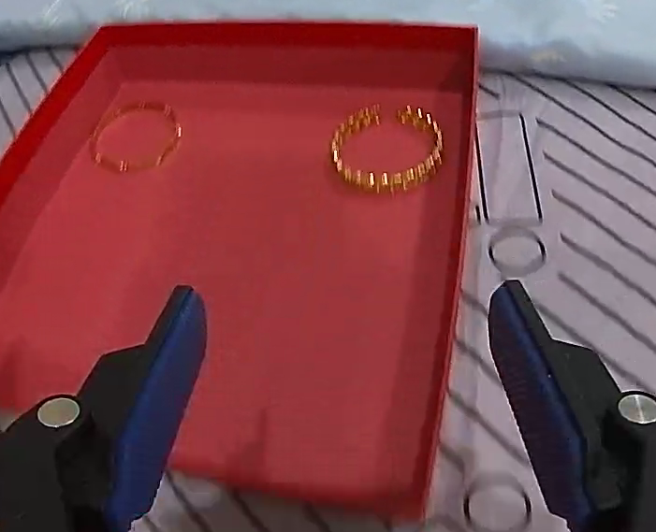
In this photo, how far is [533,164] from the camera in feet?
0.928

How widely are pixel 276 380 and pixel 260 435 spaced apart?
0.083ft

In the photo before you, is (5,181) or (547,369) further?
(5,181)

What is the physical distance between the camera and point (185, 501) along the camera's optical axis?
21.9 cm

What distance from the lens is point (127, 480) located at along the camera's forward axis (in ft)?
0.250

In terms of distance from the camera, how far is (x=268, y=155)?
0.313 metres

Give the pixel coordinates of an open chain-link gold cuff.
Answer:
[387,150]

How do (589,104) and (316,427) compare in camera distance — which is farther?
(589,104)

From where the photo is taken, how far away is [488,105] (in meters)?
0.309

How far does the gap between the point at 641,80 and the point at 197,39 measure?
26.7 centimetres

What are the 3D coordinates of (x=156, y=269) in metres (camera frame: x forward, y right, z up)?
(0.282, -0.085, -0.004)

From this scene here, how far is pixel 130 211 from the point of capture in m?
0.305

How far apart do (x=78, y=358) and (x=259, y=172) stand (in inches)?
5.37

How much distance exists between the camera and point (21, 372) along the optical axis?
258mm

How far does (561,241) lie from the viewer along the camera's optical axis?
0.257 metres

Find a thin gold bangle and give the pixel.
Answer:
(137, 136)

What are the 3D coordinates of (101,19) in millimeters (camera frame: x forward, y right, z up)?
(362, -164, 169)

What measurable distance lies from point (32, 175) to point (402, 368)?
0.227 m

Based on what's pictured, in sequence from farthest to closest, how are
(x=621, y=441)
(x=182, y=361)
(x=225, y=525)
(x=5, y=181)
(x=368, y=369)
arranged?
1. (x=5, y=181)
2. (x=368, y=369)
3. (x=225, y=525)
4. (x=182, y=361)
5. (x=621, y=441)
